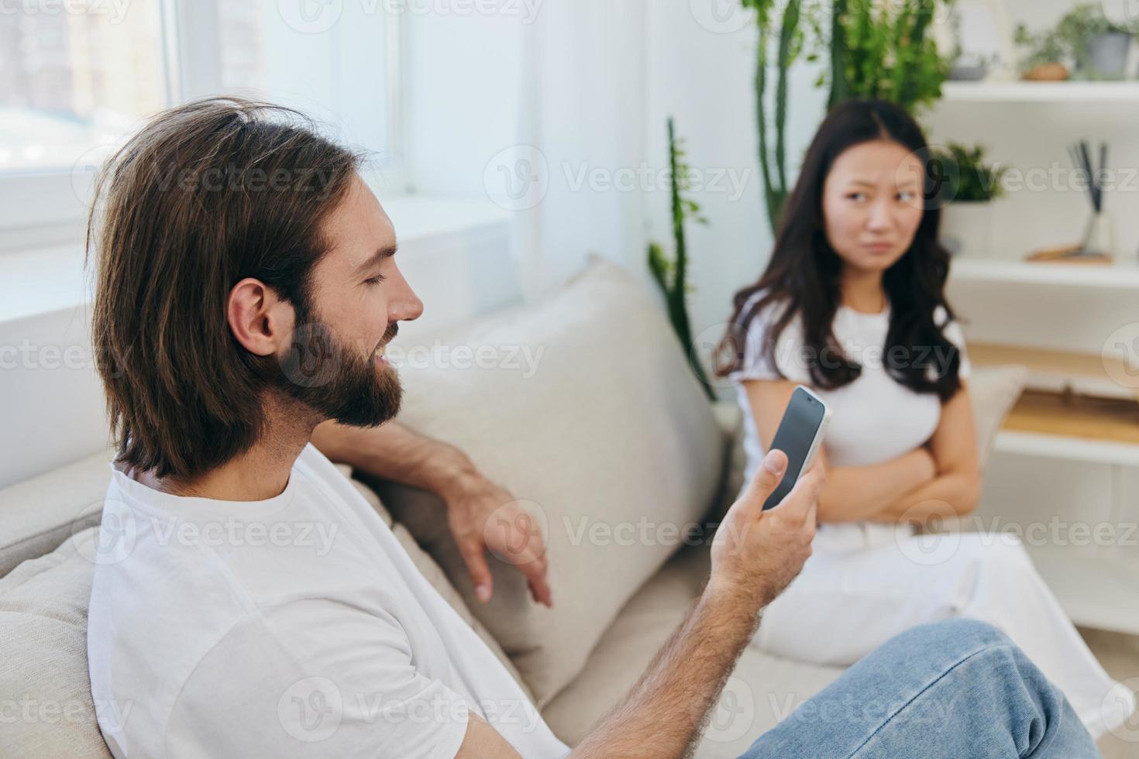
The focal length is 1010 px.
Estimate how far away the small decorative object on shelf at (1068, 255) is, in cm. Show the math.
Endpoints: (1025, 256), (1111, 257)
Physical span: about 18.1 cm
Span in pixels = sqrt((1111 - 1025)^2 + (257 - 256)^2) = 86 px
Distance = focal length * physical span / span in pixels = 1010 * 18.1 / 86 = 212.6 cm
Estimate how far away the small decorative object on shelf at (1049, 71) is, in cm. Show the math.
Endpoints: (1022, 72), (1070, 73)
Physical span: about 9.6 cm
Span in pixels = sqrt((1070 - 1022)^2 + (73 - 72)^2) = 48 px
Distance = focal length * physical span / span in pixels = 1010 * 9.6 / 48 = 202.0 cm
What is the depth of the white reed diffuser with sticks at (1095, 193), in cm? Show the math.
Endpoints: (1087, 141), (1093, 259)
Physical span: about 24.8 cm
Span in pixels = sqrt((1093 - 1087)^2 + (259 - 141)^2) = 118 px
Distance = focal length * physical span / span in pixels = 1010 * 24.8 / 118 = 212.3 cm
